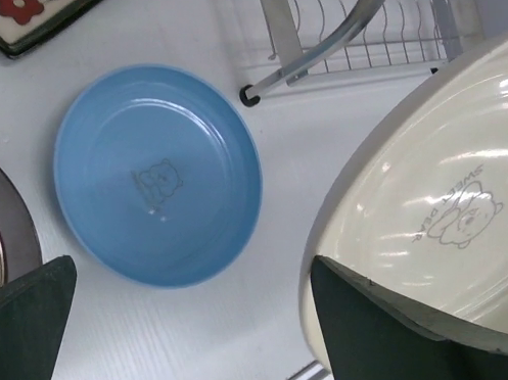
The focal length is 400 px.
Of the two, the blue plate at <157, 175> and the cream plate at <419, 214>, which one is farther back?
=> The blue plate.
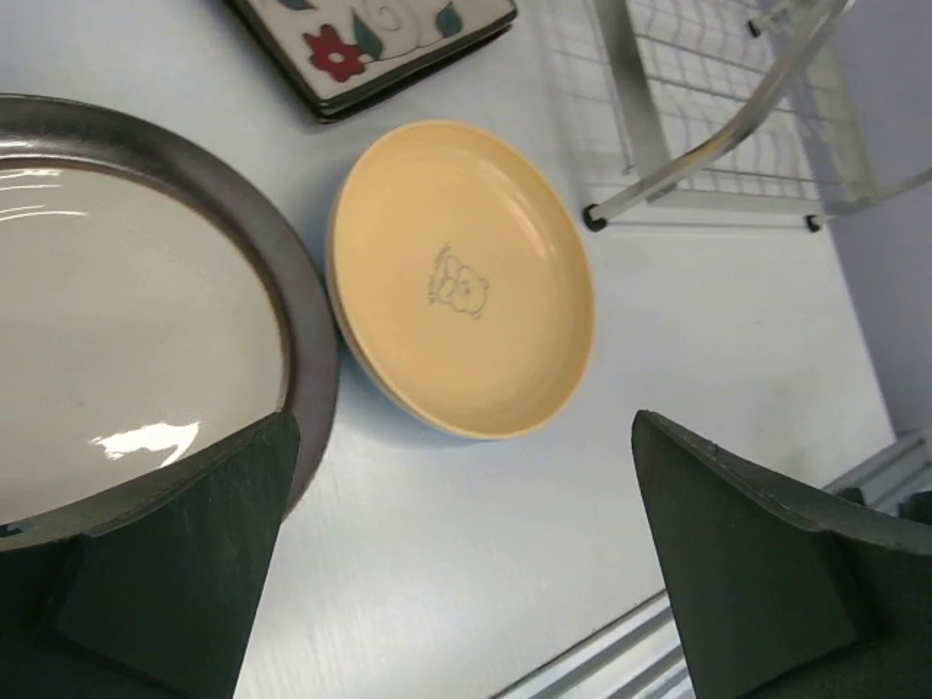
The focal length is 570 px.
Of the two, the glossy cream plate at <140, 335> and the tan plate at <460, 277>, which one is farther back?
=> The tan plate.
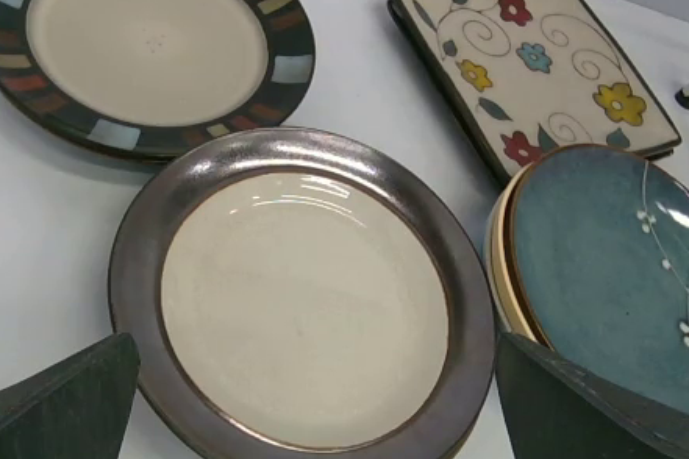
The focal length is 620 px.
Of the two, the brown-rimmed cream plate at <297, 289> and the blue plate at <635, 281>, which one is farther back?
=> The blue plate.
